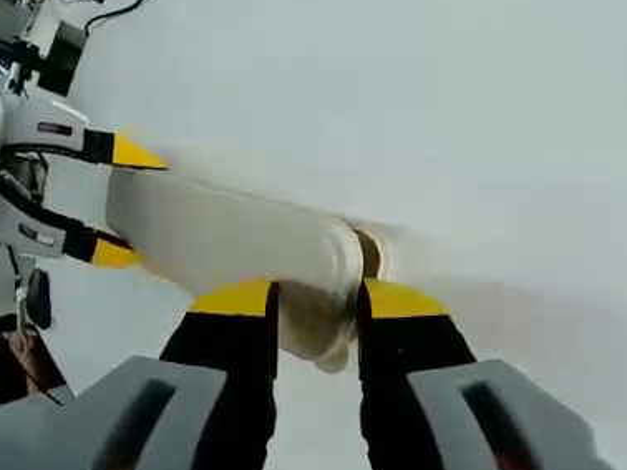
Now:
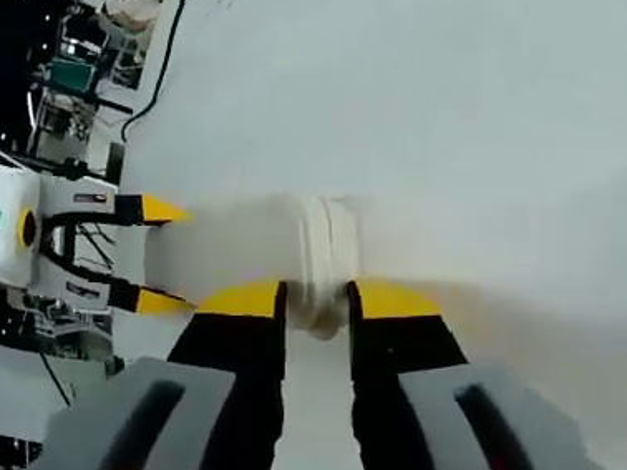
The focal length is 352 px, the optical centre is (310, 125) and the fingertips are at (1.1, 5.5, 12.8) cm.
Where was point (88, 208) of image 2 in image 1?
[52, 140]
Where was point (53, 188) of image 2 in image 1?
[16, 116]
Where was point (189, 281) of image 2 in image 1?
[160, 241]
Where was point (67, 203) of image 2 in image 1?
[29, 132]
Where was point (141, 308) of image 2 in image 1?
[98, 259]
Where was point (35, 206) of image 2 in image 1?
out of view
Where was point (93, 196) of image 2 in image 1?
[59, 127]
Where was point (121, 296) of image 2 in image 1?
[77, 243]
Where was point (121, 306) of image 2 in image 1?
[76, 255]
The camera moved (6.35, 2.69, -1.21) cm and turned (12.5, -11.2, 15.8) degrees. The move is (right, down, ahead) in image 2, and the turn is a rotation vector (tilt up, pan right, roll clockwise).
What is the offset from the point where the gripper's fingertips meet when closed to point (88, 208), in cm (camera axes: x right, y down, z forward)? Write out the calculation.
Match in image 1: (52, 140)
Lens distortion: too large to triangulate
Estimated depth ≈ 22.1 cm
Right of the camera ≈ -16.7 cm
Down from the camera ≈ 6.3 cm
From the fingertips = (right, down, depth) - fingertips = (-16.7, 6.3, 22.1) - (1.1, 5.5, 12.8) = (-17.8, 0.8, 9.3) cm
Between the fingers? no
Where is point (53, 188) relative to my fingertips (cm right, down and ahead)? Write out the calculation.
Match in image 1: (16, 116)
Lens distortion: too large to triangulate
Estimated depth ≈ 20.8 cm
Right of the camera ≈ -19.1 cm
Down from the camera ≈ 4.7 cm
From the fingertips = (right, down, depth) - fingertips = (-19.1, 4.7, 20.8) - (1.1, 5.5, 12.8) = (-20.2, -0.8, 8.0) cm
Between the fingers? no
